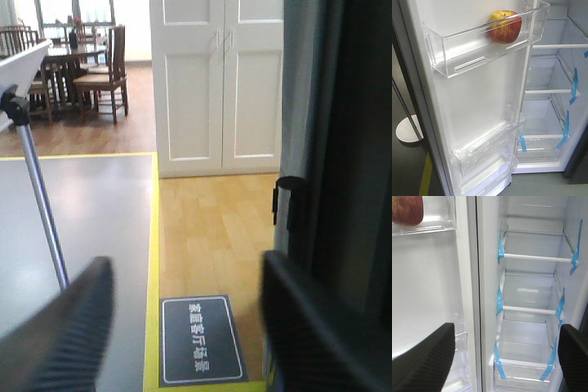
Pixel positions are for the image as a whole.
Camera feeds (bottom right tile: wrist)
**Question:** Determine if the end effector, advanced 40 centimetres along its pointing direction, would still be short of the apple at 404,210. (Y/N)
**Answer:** N

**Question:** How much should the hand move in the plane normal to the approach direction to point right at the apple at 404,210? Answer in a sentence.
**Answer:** Shift it 17.6 centimetres to the left and 7.0 centimetres up.

